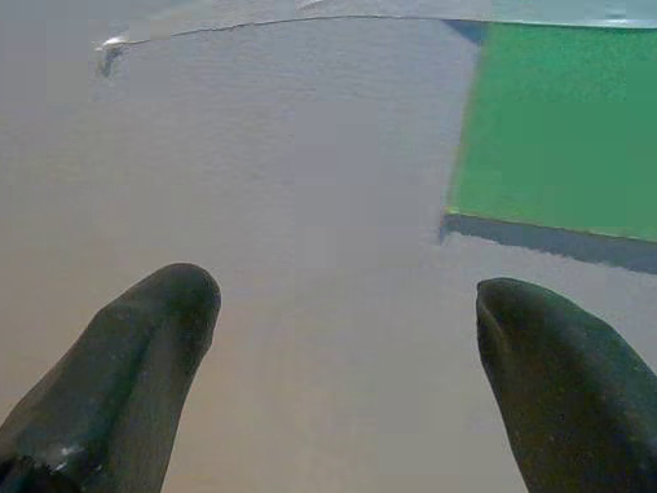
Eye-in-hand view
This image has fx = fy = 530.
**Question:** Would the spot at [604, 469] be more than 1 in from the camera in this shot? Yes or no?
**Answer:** Yes.

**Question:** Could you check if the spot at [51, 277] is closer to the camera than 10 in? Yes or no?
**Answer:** No.

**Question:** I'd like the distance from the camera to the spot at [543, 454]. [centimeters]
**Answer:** 7.9

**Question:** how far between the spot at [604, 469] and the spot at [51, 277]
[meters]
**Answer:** 0.406

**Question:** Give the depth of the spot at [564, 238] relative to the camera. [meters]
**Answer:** 0.293

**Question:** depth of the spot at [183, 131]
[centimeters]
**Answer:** 29.8

